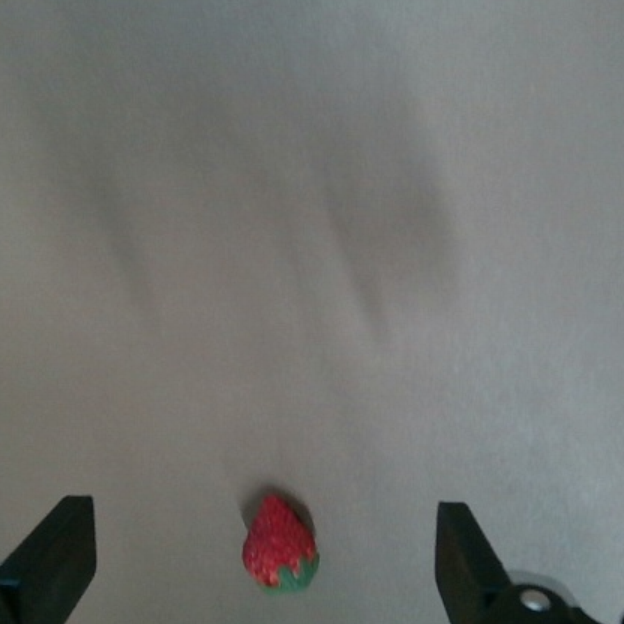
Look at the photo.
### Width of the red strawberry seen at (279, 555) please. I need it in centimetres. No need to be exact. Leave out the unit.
3

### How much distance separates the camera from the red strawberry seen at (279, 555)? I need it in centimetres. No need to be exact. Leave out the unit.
25

